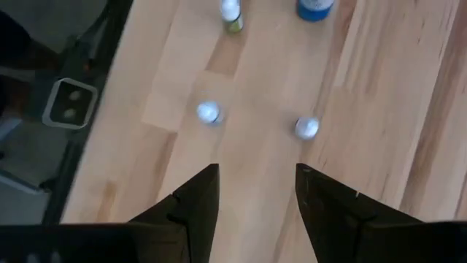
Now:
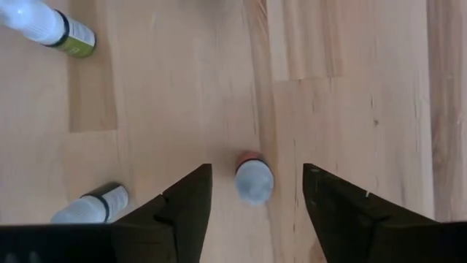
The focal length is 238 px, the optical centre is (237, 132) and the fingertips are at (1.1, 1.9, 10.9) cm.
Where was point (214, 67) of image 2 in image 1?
[301, 66]
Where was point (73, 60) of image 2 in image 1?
[225, 32]
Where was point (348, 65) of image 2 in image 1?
[379, 92]
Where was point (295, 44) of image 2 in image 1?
[353, 69]
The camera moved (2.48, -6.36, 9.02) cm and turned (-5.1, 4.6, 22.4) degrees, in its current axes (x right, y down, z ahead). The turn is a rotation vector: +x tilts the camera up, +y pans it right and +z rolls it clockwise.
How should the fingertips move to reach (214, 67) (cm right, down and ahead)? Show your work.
Same point in image 1: (301, 66)
Lens distortion: small
Corrected for the turn = (301, 66) rotated by (5.1, -4.6, -22.4) degrees = (249, 28)
Disparity in y = 28 - 67 = -39 px
Pixels from centre = 28 - 132 = -104 px
Depth = (focal length × move down - pixels from centre × move ahead) / disparity = (238 × (-6.36) - (-104) × 9.02) / (-39) = (-1513.68 - (-938.08)) / (-39) = -575.6 / (-39) = 14.8 cm
Right of the camera = (x - centre x) × depth / focal length = (214 - 237) × 14.8 / 238 = -1.4 cm
Down from the camera = (y - centre y) × depth / focal length = (67 - 132) × 14.8 / 238 = -4.0 cm
From the fingertips = (right, down, depth) - fingertips = (-1.4, -4.0, 14.8) - (1.1, 1.9, 10.9) = (-2.5, -5.9, 3.9) cm
Between the fingers? no
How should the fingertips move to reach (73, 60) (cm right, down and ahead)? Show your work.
Same point in image 1: (225, 32)
Lens distortion: small
Corrected for the turn = (225, 32) rotated by (5.1, -4.6, -22.4) degrees = (162, 22)
Disparity in x = 162 - 73 = 89 px
Pixels from centre = 162 - 237 = -75 px
Depth = (focal length × move right - pixels from centre × move ahead) / disparity = (238 × 2.48 - (-75) × 9.02) / 89 = (590.24 - (-676.5)) / 89 = 1266.74 / 89 = 14.2 cm
Right of the camera ≈ -9.9 cm
Down from the camera ≈ -4.4 cm
From the fingertips = (right, down, depth) - fingertips = (-9.9, -4.4, 14.2) - (1.1, 1.9, 10.9) = (-11.0, -6.3, 3.3) cm
Between the fingers? no
